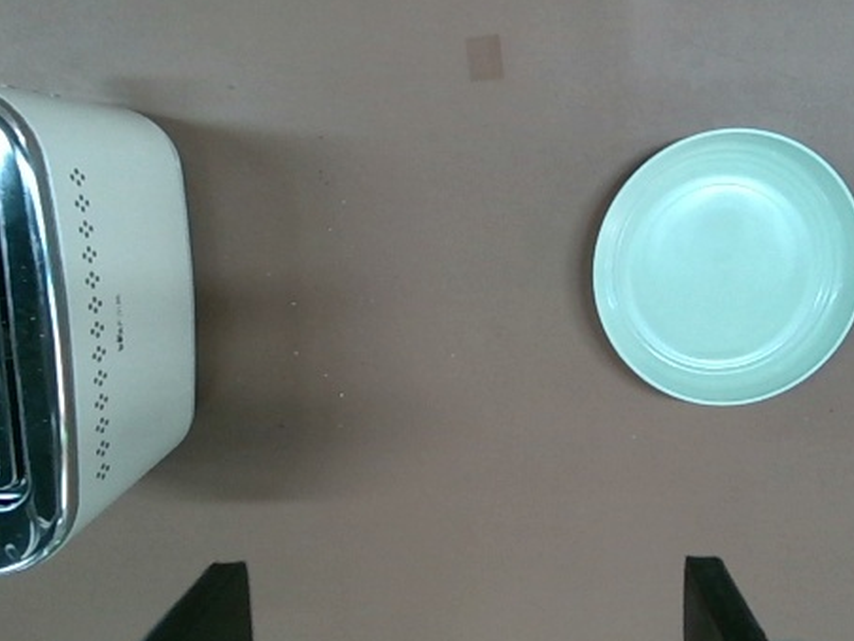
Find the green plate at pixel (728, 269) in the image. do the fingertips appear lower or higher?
lower
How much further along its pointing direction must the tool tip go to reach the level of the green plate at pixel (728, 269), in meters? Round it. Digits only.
0.38
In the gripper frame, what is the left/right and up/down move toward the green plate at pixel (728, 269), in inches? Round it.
6 to the right, then 2 up
